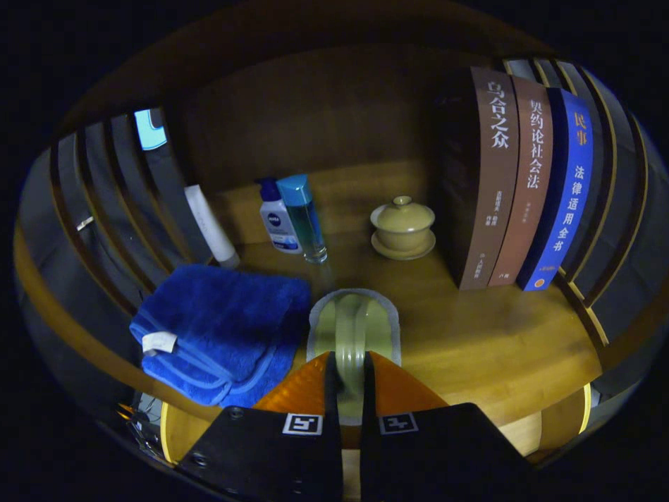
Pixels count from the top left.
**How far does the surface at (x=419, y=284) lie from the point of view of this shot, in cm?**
approximately 25 centimetres

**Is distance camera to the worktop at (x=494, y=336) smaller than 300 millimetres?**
yes

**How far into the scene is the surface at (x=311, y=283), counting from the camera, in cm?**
approximately 29 centimetres

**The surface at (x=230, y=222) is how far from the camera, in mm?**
approximately 390 millimetres

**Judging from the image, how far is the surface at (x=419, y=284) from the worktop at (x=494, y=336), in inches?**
approximately 4 inches

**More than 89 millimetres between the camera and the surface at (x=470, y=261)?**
yes

